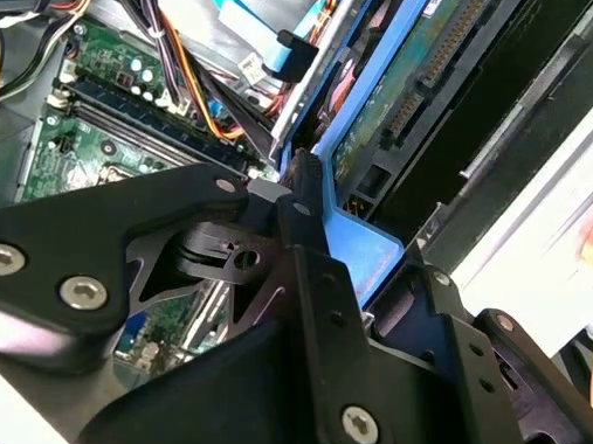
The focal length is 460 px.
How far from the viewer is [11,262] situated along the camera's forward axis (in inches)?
2.59

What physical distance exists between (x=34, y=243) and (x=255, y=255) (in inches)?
1.96

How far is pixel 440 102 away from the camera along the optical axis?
133 mm

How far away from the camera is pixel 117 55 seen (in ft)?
1.080

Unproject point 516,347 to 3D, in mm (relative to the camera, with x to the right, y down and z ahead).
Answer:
(52, 30, 107)

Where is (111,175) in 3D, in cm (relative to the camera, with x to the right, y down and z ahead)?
(-14.5, -3.6, 37.0)

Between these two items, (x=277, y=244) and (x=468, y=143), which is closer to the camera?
(x=277, y=244)

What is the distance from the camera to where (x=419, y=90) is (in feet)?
0.435

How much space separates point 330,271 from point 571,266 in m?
0.407

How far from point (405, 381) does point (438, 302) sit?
3.3 centimetres

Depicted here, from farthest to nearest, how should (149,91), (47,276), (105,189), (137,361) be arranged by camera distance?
(137,361) → (149,91) → (105,189) → (47,276)

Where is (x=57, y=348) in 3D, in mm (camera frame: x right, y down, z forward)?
(-32, 17, 62)

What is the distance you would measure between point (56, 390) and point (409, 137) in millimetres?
110

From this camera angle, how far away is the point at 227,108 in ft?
0.948

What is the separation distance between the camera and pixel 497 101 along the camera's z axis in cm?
13.1

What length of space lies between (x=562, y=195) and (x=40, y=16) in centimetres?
42.3

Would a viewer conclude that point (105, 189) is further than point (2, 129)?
No

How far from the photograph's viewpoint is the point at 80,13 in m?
0.306

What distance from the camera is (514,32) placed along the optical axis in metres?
0.124

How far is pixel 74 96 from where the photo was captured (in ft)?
1.082

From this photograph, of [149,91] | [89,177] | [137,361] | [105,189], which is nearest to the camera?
[105,189]

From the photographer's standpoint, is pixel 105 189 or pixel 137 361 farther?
pixel 137 361

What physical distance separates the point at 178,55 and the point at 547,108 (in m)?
0.200
